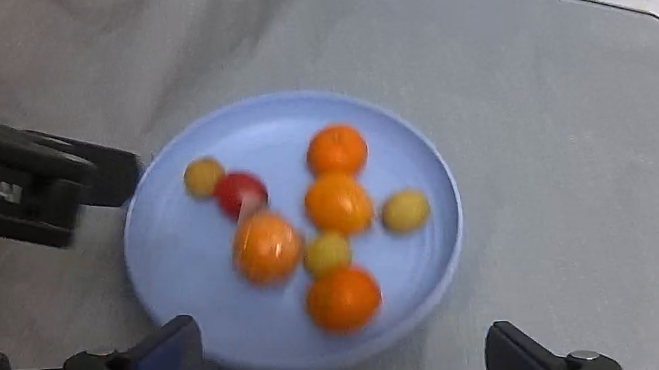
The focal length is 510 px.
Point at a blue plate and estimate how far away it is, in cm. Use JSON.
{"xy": [175, 235], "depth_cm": 30.5}
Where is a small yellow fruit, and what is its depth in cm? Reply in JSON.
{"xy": [202, 174], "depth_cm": 31.9}
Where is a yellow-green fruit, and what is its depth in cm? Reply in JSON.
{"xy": [407, 210], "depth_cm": 30.1}
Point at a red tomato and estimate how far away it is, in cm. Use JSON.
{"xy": [239, 192], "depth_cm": 30.3}
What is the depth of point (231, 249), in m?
0.304
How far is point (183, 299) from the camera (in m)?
0.281
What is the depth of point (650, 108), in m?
0.379
